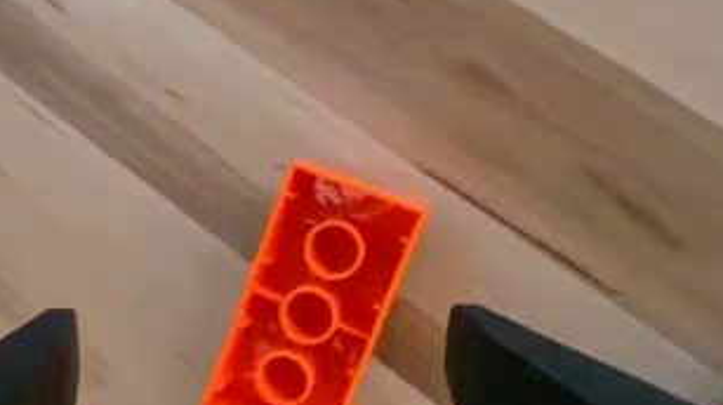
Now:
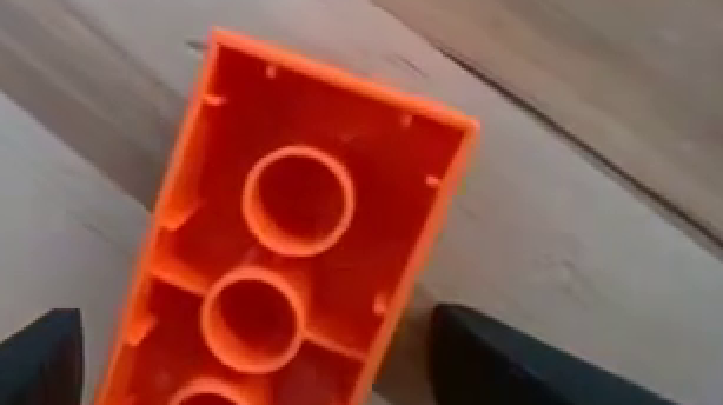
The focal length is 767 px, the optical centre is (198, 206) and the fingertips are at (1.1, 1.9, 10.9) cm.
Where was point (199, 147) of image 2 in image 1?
[281, 220]
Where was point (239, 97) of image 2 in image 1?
[303, 194]
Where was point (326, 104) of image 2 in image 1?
[348, 199]
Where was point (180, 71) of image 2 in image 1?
[267, 181]
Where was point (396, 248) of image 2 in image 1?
[385, 275]
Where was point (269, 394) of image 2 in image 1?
[317, 357]
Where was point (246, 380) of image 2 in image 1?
[304, 349]
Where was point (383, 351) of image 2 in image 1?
[378, 333]
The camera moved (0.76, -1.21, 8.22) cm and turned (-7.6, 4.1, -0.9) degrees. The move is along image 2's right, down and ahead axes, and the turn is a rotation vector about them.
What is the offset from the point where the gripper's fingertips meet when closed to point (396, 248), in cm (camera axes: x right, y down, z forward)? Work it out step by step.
Same point in image 1: (385, 275)
Lens distortion: small
Without the rotation = (385, 275) rotated by (7.6, -4.1, 0.9) degrees = (327, 175)
Parallax in y = 175 - 248 = -73 px
Pixels from centre = 175 - 206 = -31 px
Depth = (focal length × move down - pixels from centre × move ahead) / parallax = (767 × (-1.21) - (-31) × 8.22) / (-73) = (-928.07 - (-254.82)) / (-73) = -673.25 / (-73) = 9.2 cm
Right of the camera = (x - centre x) × depth / focal length = (396 - 198) × 9.2 / 767 = 2.4 cm
Down from the camera = (y - centre y) × depth / focal length = (248 - 206) × 9.2 / 767 = 0.5 cm
Offset = (right, down, depth) - fingertips = (2.4, 0.5, 9.2) - (1.1, 1.9, 10.9) = (1.3, -1.4, -1.7) cm
If I closed now, would that point be between the fingertips? no
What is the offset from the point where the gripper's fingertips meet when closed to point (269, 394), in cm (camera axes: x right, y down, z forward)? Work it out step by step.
Same point in image 1: (317, 357)
Lens distortion: small
Without the rotation = (317, 357) rotated by (7.6, -4.1, 0.9) degrees = (258, 254)
Parallax in y = 254 - 394 = -140 px
Pixels from centre = 254 - 206 = 48 px
Depth = (focal length × move down - pixels from centre × move ahead) / parallax = (767 × (-1.21) - 48 × 8.22) / (-140) = (-928.07 - 394.56) / (-140) = -1322.63 / (-140) = 9.4 cm
Right of the camera = (x - centre x) × depth / focal length = (269 - 198) × 9.4 / 767 = 0.9 cm
Down from the camera = (y - centre y) × depth / focal length = (394 - 206) × 9.4 / 767 = 2.3 cm
Offset = (right, down, depth) - fingertips = (0.9, 2.3, 9.4) - (1.1, 1.9, 10.9) = (-0.2, 0.4, -1.5) cm
If I closed now, would that point be between the fingertips? yes
